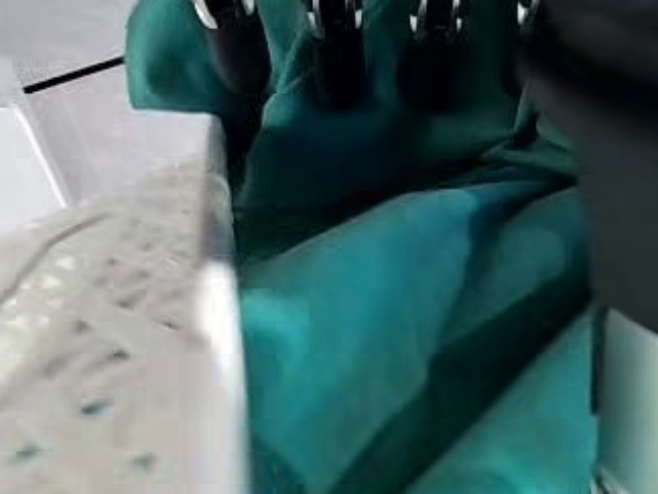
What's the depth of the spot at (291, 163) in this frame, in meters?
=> 0.170 meters
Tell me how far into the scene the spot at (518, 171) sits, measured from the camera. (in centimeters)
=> 13.3 centimeters
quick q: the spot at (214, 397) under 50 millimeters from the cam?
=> no
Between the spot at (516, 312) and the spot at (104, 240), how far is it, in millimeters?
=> 83 millimeters
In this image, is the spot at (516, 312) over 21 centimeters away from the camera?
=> no
